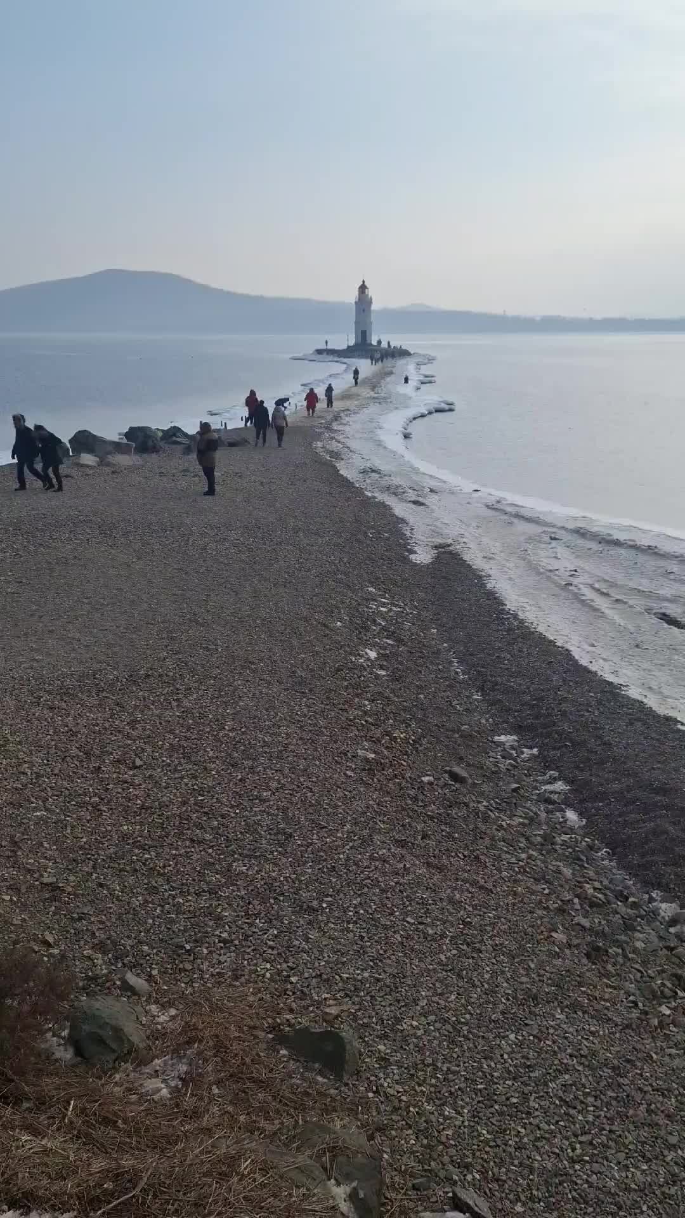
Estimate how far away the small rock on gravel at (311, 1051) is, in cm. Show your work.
Edge pixels: (277, 1032), (355, 1073)
True span: about 36.9 cm
Apparent span = sqrt((355 - 277)^2 + (1073 - 1032)^2) = 88 px
Focal length: about 890 px
Distance from the camera = focal length * true span / apparent span = 890 * 36.9 / 88 = 373.2 cm
